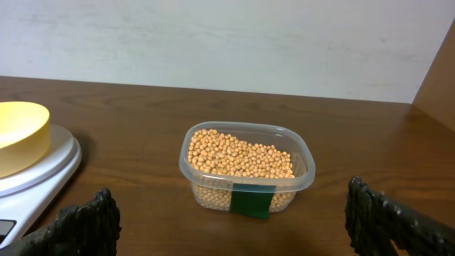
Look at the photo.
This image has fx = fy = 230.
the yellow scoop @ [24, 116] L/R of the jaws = left
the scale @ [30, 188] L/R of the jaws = left
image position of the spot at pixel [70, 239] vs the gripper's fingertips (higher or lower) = lower
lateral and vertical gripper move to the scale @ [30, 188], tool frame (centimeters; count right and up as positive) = -22.9, -10.5
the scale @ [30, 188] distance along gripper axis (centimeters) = 14.0
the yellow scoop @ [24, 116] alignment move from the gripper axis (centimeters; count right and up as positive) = -27.4, -4.4
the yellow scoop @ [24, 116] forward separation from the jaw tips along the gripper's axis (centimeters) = 21.4
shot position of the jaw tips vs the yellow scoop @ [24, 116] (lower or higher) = lower
